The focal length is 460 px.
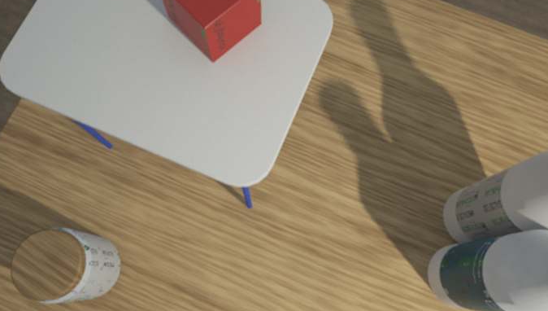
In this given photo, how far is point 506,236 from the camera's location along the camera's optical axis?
424 mm

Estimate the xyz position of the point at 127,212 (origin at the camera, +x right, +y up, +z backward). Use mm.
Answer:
(-186, -73, -585)

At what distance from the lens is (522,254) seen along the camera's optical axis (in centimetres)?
38.0

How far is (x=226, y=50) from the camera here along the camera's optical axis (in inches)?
15.51

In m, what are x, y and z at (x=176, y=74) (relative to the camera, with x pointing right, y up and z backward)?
(-0.082, 0.069, -0.391)

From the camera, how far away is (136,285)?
22.16 inches

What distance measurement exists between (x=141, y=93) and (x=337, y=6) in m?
0.380

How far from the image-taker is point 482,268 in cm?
42.7

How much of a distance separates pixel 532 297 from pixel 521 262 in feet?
0.091

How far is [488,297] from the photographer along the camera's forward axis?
0.427 meters

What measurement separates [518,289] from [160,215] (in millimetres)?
403

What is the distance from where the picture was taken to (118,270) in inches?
21.86

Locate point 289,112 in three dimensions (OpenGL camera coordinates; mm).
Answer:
(12, 36, -384)

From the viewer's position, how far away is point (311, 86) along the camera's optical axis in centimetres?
63.3

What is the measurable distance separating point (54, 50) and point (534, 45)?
2.026 feet

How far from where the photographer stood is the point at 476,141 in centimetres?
61.7

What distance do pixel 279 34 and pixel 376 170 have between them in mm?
270
